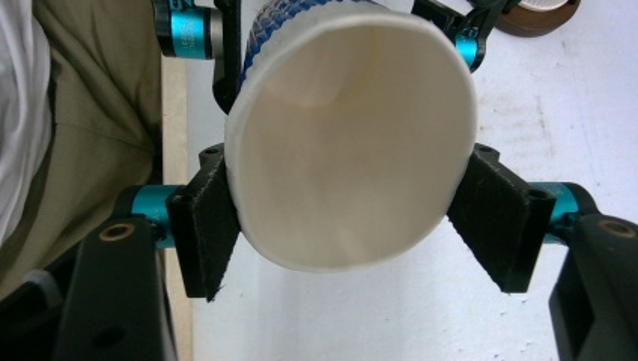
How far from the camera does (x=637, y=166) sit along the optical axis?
26.6 cm

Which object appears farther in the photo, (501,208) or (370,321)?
(370,321)

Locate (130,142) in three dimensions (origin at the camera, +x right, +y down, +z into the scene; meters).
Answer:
(-0.166, -0.033, 0.286)

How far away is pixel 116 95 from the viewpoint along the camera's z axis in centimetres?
28.1

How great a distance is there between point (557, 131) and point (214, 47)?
26.9 centimetres

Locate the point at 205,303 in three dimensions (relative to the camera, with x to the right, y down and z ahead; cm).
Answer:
(-6.7, 7.2, 19.2)

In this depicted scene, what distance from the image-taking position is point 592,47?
27.3cm

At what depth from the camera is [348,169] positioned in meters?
0.126

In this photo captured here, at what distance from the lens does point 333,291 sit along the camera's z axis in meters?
0.206

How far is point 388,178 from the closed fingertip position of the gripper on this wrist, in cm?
1.8

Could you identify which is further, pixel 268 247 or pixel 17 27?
pixel 17 27

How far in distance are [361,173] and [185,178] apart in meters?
0.122

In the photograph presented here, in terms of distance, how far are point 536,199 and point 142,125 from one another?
1.057ft

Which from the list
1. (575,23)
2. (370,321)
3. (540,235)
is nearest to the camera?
(540,235)

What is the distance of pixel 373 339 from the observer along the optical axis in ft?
0.680

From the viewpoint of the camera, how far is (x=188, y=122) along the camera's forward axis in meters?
0.203

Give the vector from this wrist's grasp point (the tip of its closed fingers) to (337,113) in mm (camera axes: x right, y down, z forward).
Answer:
(-1, -34, 25)

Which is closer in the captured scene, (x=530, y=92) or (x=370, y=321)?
(x=370, y=321)

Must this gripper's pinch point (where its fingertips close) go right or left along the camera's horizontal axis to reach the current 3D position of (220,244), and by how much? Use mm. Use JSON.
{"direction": "left", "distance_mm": 34}

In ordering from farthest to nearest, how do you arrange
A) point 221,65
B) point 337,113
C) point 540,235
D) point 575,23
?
point 575,23, point 337,113, point 221,65, point 540,235

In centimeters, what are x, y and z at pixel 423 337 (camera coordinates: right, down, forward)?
(6.9, 10.4, 21.3)

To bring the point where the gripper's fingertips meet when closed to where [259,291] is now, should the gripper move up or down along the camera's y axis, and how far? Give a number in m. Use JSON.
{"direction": "down", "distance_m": 0.061}

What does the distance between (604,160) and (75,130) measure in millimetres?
417

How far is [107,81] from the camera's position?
27.8cm

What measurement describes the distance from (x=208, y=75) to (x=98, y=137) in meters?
0.126

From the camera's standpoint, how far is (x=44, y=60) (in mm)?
249

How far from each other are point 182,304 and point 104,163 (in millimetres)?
153
